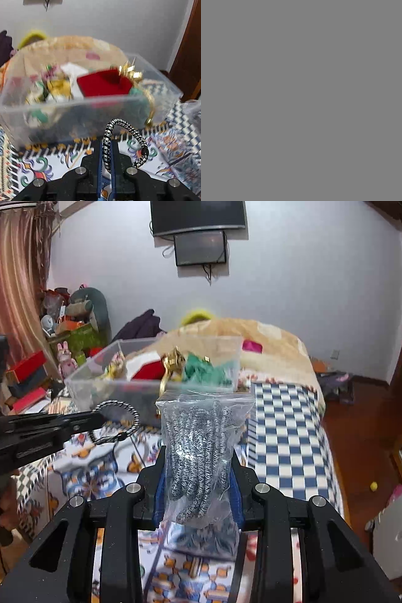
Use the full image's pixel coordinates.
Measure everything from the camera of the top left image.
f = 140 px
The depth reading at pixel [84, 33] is 1.44 m.
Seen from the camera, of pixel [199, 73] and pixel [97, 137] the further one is pixel [199, 73].
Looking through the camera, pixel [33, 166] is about 0.14 m away.
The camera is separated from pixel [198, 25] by 1.47 m.
